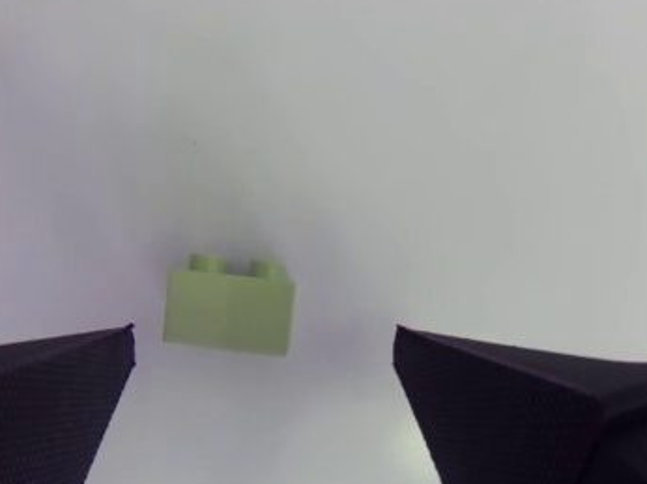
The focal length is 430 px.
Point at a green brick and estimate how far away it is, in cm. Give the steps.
Pixel: (230, 309)
Edges: (166, 297), (293, 309)
Apparent size = sqrt((293 - 166)^2 + (309 - 297)^2) = 128 px
True size ≈ 3.0 cm
Distance from the camera = focal length * true size / apparent size = 430 * 3.0 / 128 = 10.1 cm
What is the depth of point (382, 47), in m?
0.142
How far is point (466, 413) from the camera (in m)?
0.075
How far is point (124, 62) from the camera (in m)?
0.143
